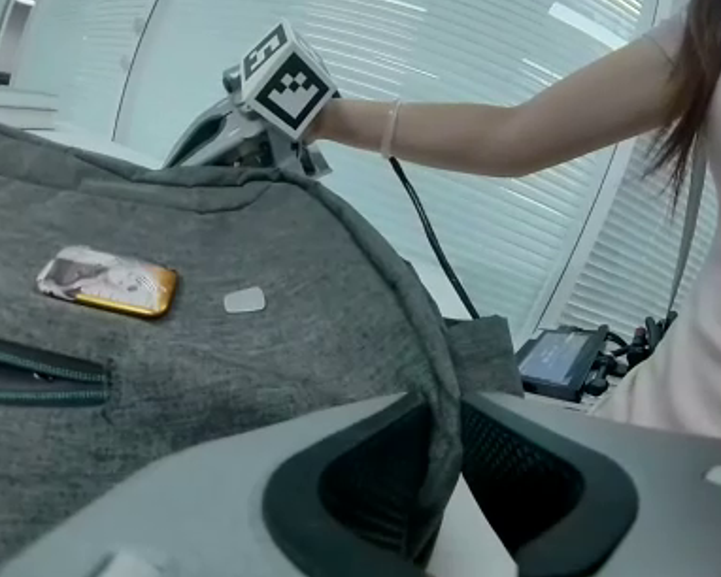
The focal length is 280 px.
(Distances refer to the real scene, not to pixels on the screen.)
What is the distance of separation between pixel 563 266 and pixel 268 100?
0.502 m

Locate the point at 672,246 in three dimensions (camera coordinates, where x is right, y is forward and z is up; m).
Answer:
(0.623, 0.349, 0.071)

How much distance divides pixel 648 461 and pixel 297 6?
68.3 cm

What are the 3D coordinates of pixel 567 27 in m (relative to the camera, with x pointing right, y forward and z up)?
(0.324, 0.278, 0.455)

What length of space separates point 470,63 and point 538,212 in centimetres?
28.5

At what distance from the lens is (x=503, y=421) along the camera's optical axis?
0.252ft

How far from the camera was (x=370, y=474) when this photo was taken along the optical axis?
0.263ft

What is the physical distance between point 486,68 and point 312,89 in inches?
12.95

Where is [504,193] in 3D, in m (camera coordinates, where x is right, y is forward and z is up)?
(0.237, 0.415, 0.161)

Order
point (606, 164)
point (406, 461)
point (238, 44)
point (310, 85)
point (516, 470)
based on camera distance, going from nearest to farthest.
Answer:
point (516, 470) → point (406, 461) → point (310, 85) → point (606, 164) → point (238, 44)

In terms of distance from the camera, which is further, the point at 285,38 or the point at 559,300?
the point at 559,300

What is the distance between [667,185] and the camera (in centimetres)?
31.5

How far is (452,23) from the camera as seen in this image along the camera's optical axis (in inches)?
13.32

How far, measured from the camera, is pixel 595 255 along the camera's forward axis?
402mm

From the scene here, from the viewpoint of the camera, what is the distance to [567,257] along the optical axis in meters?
0.412

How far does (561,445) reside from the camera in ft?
0.188

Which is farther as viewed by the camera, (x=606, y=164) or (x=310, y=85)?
(x=606, y=164)

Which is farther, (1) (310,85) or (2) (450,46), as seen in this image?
(2) (450,46)

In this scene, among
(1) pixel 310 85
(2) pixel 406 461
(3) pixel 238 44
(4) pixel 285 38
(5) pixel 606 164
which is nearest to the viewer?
(2) pixel 406 461

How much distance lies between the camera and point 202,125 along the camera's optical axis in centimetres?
26.5

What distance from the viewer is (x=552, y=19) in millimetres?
282

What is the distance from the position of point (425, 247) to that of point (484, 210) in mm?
122

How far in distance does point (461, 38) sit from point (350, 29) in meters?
0.194
